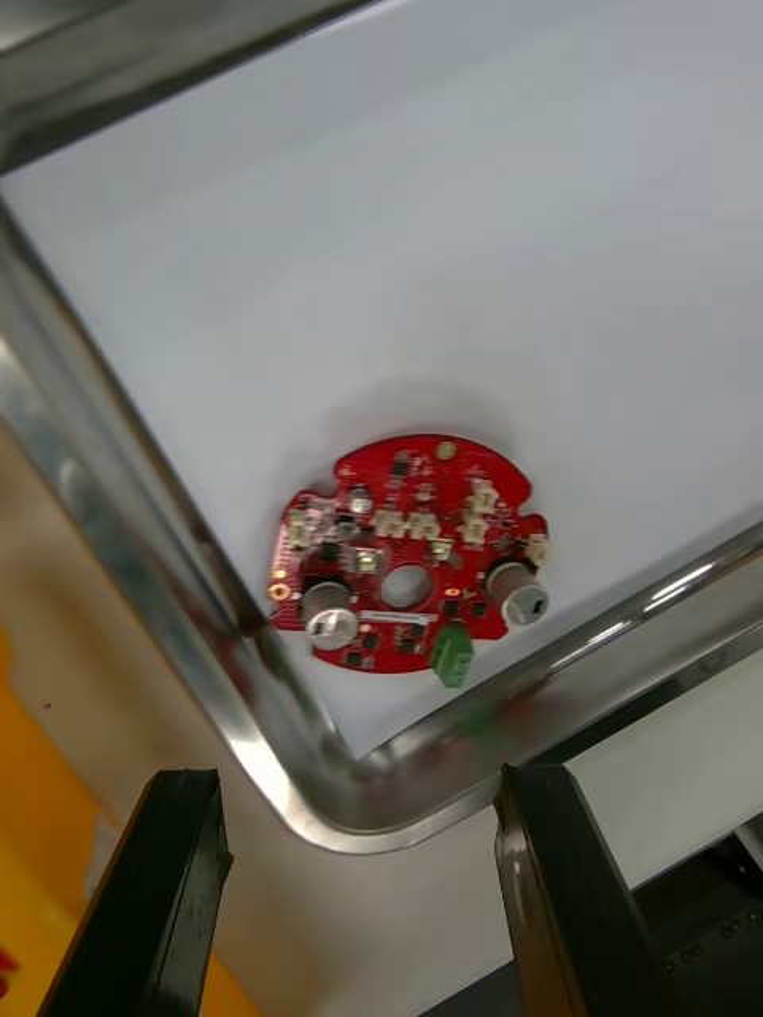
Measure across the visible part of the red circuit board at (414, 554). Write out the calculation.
True size ≈ 7.1 cm
Edges: (279, 528), (487, 569)
Size in the image = √((487 − 279)² + (569 − 528)²) = 212 px
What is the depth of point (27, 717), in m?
0.198
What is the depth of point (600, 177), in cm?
19.1
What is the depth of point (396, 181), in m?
0.178
